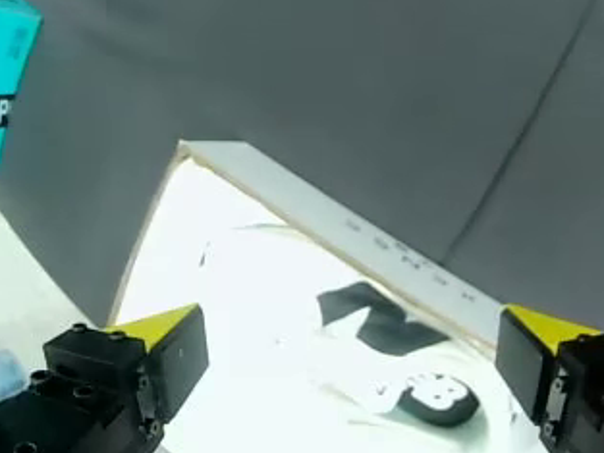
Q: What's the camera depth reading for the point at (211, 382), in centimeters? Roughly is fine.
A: approximately 32 centimeters
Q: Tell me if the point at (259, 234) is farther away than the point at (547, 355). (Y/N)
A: Y
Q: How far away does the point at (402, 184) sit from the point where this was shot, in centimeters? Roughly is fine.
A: approximately 33 centimeters
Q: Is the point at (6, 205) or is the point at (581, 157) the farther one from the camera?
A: the point at (6, 205)
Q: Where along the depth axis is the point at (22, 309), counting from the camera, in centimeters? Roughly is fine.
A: approximately 183 centimeters
